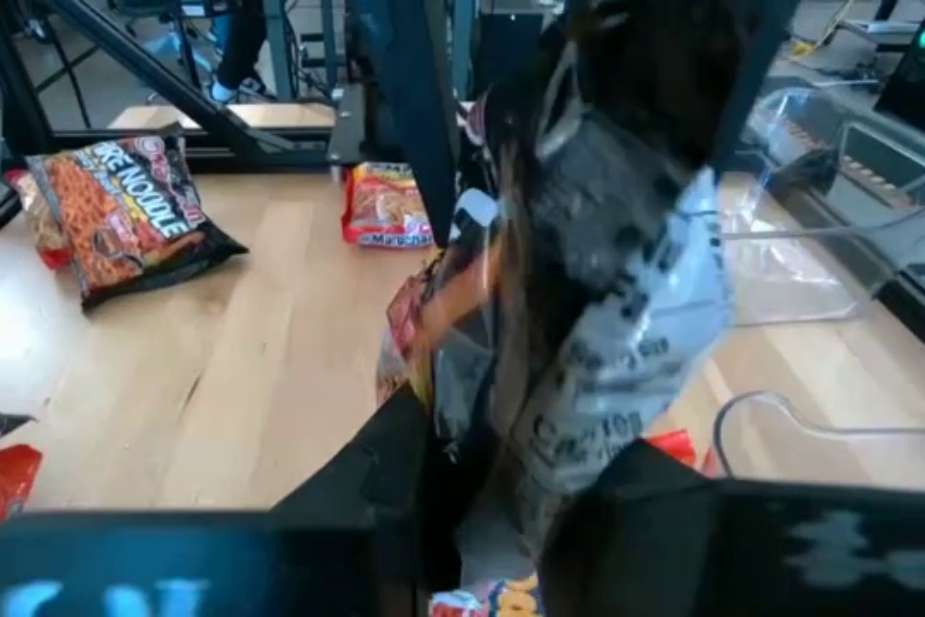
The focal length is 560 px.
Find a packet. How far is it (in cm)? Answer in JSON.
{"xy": [144, 240], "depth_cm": 41.0}
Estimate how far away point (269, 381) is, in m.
0.349
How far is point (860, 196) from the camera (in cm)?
43.4
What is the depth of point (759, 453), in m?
0.302
